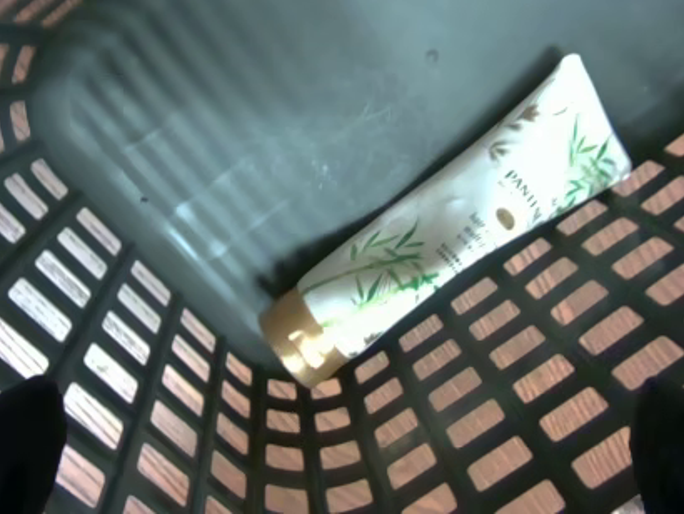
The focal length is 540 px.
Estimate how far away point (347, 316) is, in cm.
26.2
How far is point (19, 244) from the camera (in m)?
0.20
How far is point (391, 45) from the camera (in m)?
0.28
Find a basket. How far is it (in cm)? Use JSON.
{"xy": [30, 189], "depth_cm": 23.0}
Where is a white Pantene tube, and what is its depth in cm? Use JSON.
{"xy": [546, 161], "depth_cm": 26.7}
